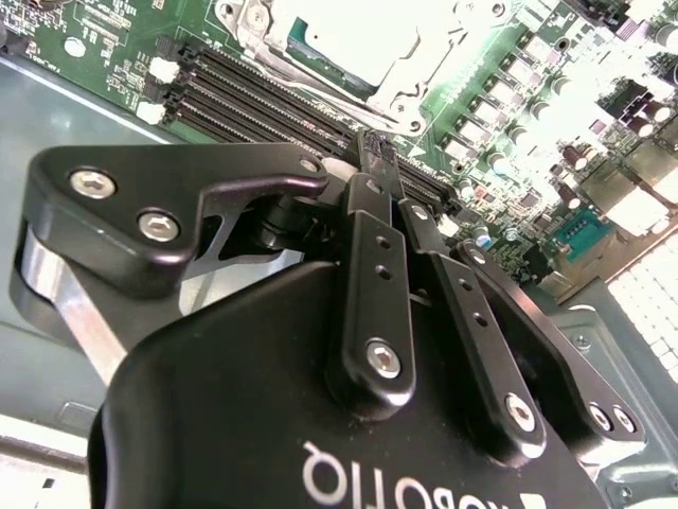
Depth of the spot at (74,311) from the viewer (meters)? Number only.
0.075
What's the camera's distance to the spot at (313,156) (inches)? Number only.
4.9
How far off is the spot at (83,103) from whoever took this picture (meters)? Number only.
0.189
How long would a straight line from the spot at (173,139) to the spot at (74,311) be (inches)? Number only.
5.8
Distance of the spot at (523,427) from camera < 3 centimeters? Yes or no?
no
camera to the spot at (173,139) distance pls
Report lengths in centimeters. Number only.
20.3
